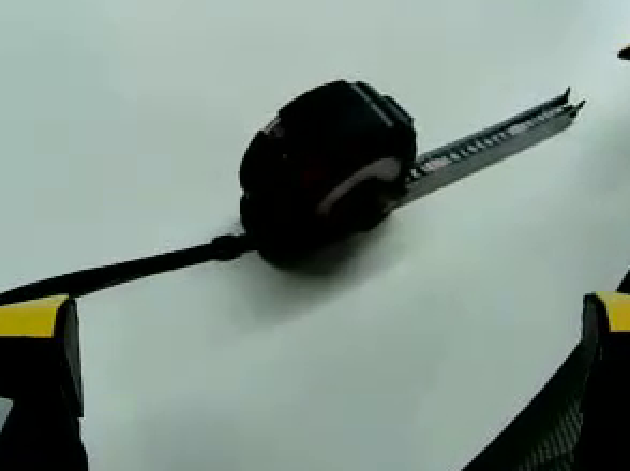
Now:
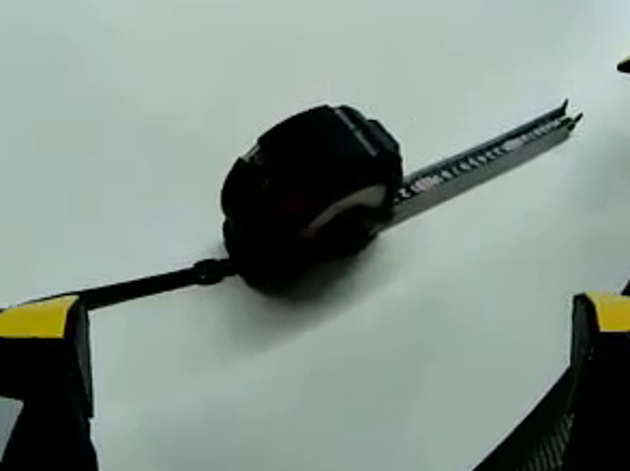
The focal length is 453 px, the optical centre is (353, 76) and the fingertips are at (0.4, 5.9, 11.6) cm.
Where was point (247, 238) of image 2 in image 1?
[264, 213]
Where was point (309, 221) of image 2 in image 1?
[325, 194]
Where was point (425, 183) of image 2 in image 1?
[434, 164]
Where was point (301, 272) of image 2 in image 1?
[316, 248]
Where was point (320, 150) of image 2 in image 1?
[337, 123]
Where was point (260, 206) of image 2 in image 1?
[277, 180]
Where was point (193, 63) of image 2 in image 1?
[202, 49]
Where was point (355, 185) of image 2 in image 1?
[370, 157]
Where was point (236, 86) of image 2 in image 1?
[246, 71]
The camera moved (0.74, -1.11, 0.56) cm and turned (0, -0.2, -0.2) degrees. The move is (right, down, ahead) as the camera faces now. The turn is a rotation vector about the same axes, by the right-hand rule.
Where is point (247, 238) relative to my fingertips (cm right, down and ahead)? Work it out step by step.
In image 1: (264, 213)
Lens distortion: too large to triangulate
Depth by eye ≈ 19.1 cm
Right of the camera ≈ -4.8 cm
Down from the camera ≈ 7.3 cm
Offset = (right, down, depth) - fingertips = (-4.8, 7.3, 19.1) - (0.4, 5.9, 11.6) = (-5.2, 1.4, 7.5) cm
Between the fingers? no
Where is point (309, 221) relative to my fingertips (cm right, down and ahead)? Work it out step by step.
In image 1: (325, 194)
Lens distortion: too large to triangulate
Depth by eye ≈ 17.7 cm
Right of the camera ≈ -1.8 cm
Down from the camera ≈ 5.9 cm
Offset = (right, down, depth) - fingertips = (-1.8, 5.9, 17.7) - (0.4, 5.9, 11.6) = (-2.2, 0.0, 6.1) cm
Between the fingers? no
